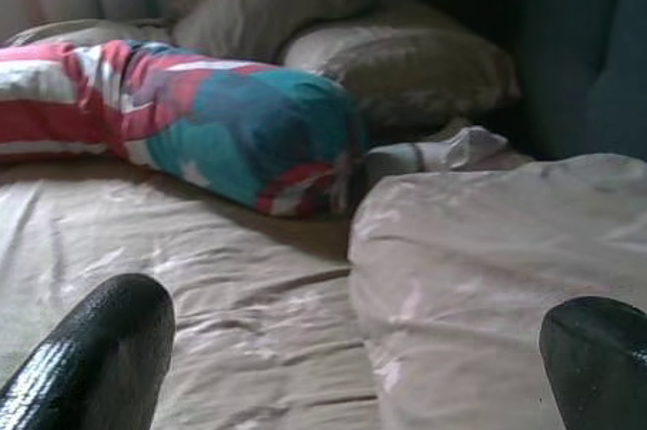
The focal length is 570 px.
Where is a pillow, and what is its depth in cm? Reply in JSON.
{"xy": [267, 135], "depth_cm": 75.0}
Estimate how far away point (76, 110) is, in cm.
95.5
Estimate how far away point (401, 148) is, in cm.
87.5
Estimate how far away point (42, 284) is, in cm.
75.9
